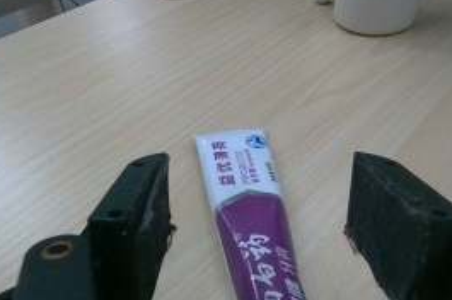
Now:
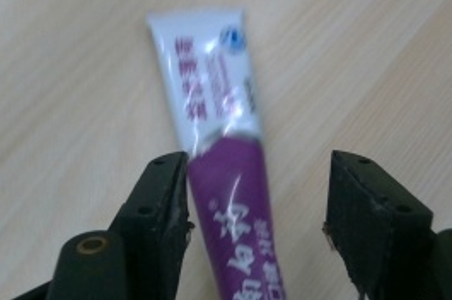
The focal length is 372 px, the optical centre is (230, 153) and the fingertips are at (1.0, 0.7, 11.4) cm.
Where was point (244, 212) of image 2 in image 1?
[265, 239]
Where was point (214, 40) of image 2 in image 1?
[241, 141]
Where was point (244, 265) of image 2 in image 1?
[266, 278]
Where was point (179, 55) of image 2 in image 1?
[215, 149]
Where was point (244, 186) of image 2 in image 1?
[265, 224]
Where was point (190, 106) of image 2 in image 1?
[221, 177]
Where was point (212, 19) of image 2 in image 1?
[240, 133]
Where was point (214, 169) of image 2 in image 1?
[238, 214]
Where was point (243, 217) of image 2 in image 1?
[264, 242]
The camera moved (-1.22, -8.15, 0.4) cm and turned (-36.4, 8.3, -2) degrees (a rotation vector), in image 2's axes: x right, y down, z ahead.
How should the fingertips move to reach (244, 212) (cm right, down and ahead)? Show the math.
Match in image 1: (265, 239)
Lens distortion: small
Corrected for the turn = (265, 239) rotated by (36.4, -8.3, 2) degrees = (211, -8)
Shift in y = -8 - 212 = -220 px
Pixels from centre = -8 - 153 = -161 px
Depth = (focal length × move down - pixels from centre × move ahead) / shift = (372 × (-8.15) - (-161) × 0.4) / (-220) = (-3031.8 - (-64.4)) / (-220) = -2967.4 / (-220) = 13.5 cm
Right of the camera = (x - centre x) × depth / focal length = (244 - 230) × 13.5 / 372 = 0.5 cm
Down from the camera = (y - centre y) × depth / focal length = (212 - 153) × 13.5 / 372 = 2.1 cm
Offset = (right, down, depth) - fingertips = (0.5, 2.1, 13.5) - (1.0, 0.7, 11.4) = (-0.5, 1.4, 2.1) cm
Between the fingers? no
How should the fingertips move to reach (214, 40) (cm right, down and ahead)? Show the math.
Match in image 1: (241, 141)
Lens distortion: small
Corrected for the turn = (241, 141) rotated by (36.4, -8.3, 2) degrees = (186, -142)
Shift in y = -142 - 40 = -182 px
Pixels from centre = -142 - 153 = -295 px
Depth = (focal length × move down - pixels from centre × move ahead) / shift = (372 × (-8.15) - (-295) × 0.4) / (-182) = (-3031.8 - (-118)) / (-182) = -2913.8 / (-182) = 16.0 cm
Right of the camera = (x - centre x) × depth / focal length = (214 - 230) × 16.0 / 372 = -0.7 cm
Down from the camera = (y - centre y) × depth / focal length = (40 - 153) × 16.0 / 372 = -4.9 cm
Offset = (right, down, depth) - fingertips = (-0.7, -4.9, 16.0) - (1.0, 0.7, 11.4) = (-1.7, -5.6, 4.6) cm
Between the fingers? no
